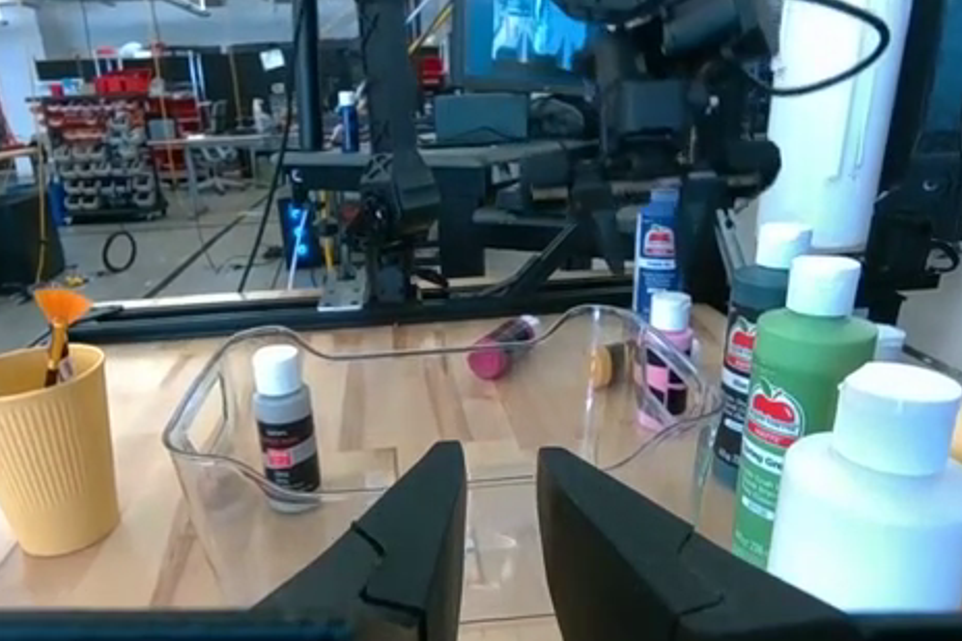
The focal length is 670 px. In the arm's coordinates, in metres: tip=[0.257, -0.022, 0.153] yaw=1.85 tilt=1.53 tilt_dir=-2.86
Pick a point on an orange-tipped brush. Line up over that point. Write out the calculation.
Orange-tipped brush: pixel (63, 303)
Going straight down, the gripper lands: below the picture
Gap right in the picture ~ -0.219 m
Gap up in the picture ~ 0.255 m
Picture right, in the arm's axes = (cos(yaw), sin(yaw)) = (cos(1.85), sin(1.85)) = (-0.276, 0.961)
Picture up, in the arm's axes = (-sin(yaw), cos(yaw)) = (-0.961, -0.276)
Move = gap right * picture right + gap up * picture up = -0.219 * (-0.276, 0.961) + 0.255 * (-0.961, -0.276) = (-0.185, -0.281) m
Target = tip + move = (0.257, -0.022) + (-0.185, -0.281) = (0.072, -0.303) m
Length of the move = sqrt((-0.185)**2 + (-0.281)**2) = 0.336 m
Lined up already (within 0.02 m)? 0.336 >= 0.02, so no
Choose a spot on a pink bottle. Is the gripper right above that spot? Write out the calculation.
Pink bottle: pixel (670, 305)
Going straight down, the gripper lands: below the picture
Gap right in the picture ~ 0.156 m
Gap up in the picture ~ 0.380 m
Picture right, in the arm's axes = (cos(yaw), sin(yaw)) = (cos(1.85), sin(1.85)) = (-0.276, 0.961)
Picture up, in the arm's axes = (-sin(yaw), cos(yaw)) = (-0.961, -0.276)
Move = gap right * picture right + gap up * picture up = 0.156 * (-0.276, 0.961) + 0.380 * (-0.961, -0.276) = (-0.408, 0.045) m
Target = tip + move = (0.257, -0.022) + (-0.408, 0.045) = (-0.151, 0.023) m
Length of the move = sqrt((-0.408)**2 + 0.045**2) = 0.410 m
Lined up (within 0.02 m)? 0.410 >= 0.02, so no
